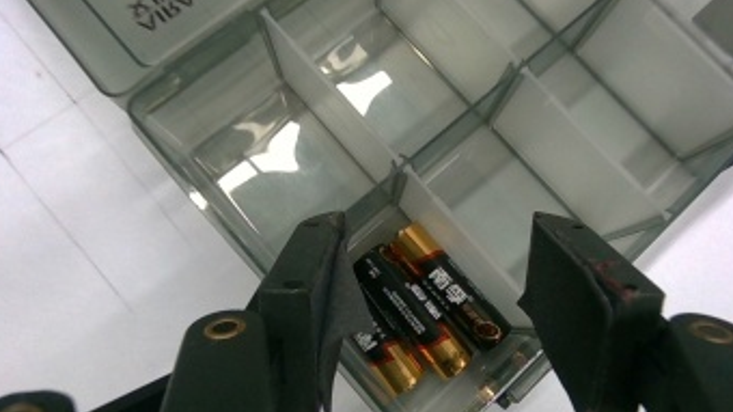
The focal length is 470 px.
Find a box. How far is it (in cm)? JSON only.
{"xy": [453, 100], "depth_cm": 18.2}
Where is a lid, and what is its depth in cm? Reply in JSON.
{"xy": [128, 18], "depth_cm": 15.9}
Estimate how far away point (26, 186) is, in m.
0.164
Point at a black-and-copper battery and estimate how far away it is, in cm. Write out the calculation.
Position in the image: (397, 294)
Edges: (364, 257), (463, 369)
Size in the image = √((463 - 364)² + (369 - 257)²) = 149 px
True size ≈ 4.8 cm
Depth = focal length × true size / size in the image = 470 × 4.8 / 149 = 15.1 cm
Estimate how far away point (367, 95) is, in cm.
17.9
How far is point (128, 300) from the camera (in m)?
0.160
